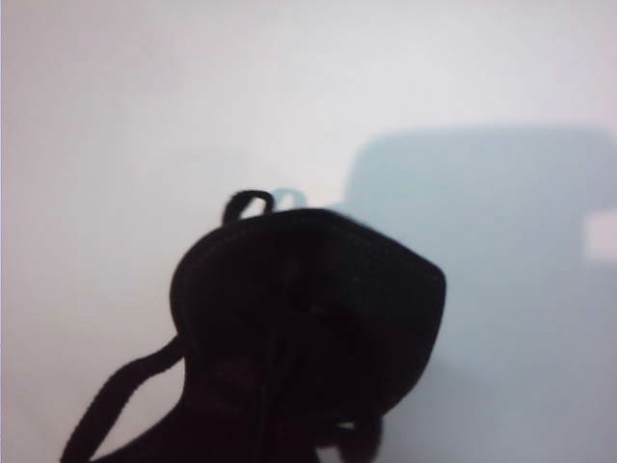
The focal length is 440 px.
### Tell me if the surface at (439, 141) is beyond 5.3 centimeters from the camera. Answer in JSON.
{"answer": true}

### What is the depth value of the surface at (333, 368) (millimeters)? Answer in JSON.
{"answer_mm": 88}

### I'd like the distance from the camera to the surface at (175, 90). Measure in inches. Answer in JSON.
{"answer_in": 6.2}

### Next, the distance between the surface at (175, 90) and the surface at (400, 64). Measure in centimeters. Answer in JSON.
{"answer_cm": 8.0}

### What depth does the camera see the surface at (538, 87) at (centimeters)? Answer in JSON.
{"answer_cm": 12.2}

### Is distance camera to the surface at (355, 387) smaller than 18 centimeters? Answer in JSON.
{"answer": true}

